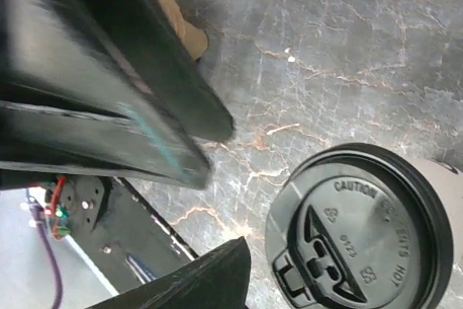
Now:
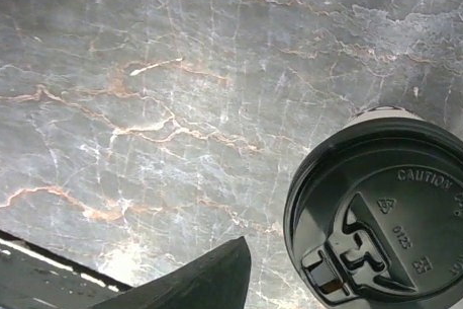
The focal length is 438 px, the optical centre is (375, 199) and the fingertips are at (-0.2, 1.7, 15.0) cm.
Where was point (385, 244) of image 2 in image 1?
[338, 254]
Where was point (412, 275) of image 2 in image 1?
[362, 285]
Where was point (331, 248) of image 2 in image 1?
[297, 255]
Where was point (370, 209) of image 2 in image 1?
[320, 218]
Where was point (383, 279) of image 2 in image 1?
[341, 288]
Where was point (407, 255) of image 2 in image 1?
[355, 264]
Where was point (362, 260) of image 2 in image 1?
[323, 269]
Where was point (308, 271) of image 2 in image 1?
[280, 274]
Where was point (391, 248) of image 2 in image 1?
[342, 257]
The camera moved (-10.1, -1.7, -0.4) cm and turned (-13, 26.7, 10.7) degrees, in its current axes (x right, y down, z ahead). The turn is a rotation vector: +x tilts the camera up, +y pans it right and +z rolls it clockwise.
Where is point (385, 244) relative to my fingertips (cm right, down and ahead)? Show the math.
Same point in image 1: (338, 254)
Lens distortion: small
With the camera's turn undone = (338, 254) rotated by (13, -26.7, -10.7) degrees = (111, 182)
Parallax in x = 111 - 385 = -274 px
Pixels from centre = 111 - 375 = -264 px
Depth = (focal length * move right - pixels from centre * move ahead) / parallax = (438 * (-10.1) - (-264) * (-0.4)) / (-274) = (-4423.8 - 105.6) / (-274) = -4529.4 / (-274) = 16.5 cm
Right of the camera = (x - centre x) * depth / focal length = (385 - 375) * 16.5 / 438 = 0.4 cm
Down from the camera = (y - centre y) * depth / focal length = (244 - 199) * 16.5 / 438 = 1.7 cm
From the fingertips = (right, down, depth) - fingertips = (0.4, 1.7, 16.5) - (-0.2, 1.7, 15.0) = (0.6, 0.0, 1.5) cm
Between the fingers? maybe
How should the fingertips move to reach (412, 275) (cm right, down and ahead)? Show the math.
Same point in image 1: (362, 285)
Lens distortion: small
With the camera's turn undone = (362, 285) rotated by (13, -26.7, -10.7) degrees = (151, 209)
Parallax in x = 151 - 412 = -261 px
Pixels from centre = 151 - 375 = -224 px
Depth = (focal length * move right - pixels from centre * move ahead) / parallax = (438 * (-10.1) - (-224) * (-0.4)) / (-261) = (-4423.8 - 89.6) / (-261) = -4513.4 / (-261) = 17.3 cm
Right of the camera = (x - centre x) * depth / focal length = (412 - 375) * 17.3 / 438 = 1.5 cm
Down from the camera = (y - centre y) * depth / focal length = (275 - 199) * 17.3 / 438 = 3.0 cm
From the fingertips = (right, down, depth) - fingertips = (1.5, 3.0, 17.3) - (-0.2, 1.7, 15.0) = (1.7, 1.3, 2.3) cm
Between the fingers? no
